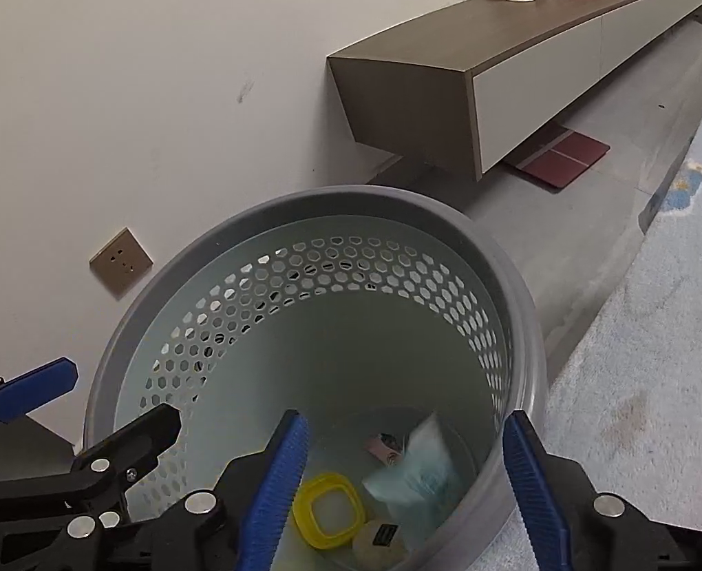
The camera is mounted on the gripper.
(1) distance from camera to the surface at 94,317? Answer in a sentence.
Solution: The photo places the surface at 94,317 at a depth of 64.1cm.
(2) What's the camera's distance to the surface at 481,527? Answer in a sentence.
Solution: The surface at 481,527 has a depth from the camera of 12.5cm.
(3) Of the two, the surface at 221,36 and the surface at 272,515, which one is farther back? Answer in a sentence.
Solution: Between the surface at 272,515 and the surface at 221,36, the one that lies farther from the camera is the surface at 221,36.
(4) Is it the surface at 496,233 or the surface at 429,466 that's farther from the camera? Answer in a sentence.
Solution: Of the surface at 496,233 and the surface at 429,466, the one with the larger depth is the surface at 496,233.
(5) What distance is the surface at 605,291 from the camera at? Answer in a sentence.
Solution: In this image, the depth of the surface at 605,291 is roughly 67.4cm.
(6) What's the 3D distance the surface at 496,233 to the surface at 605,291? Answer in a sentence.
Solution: The distance from the surface at 496,233 to the surface at 605,291 is 25.5cm.
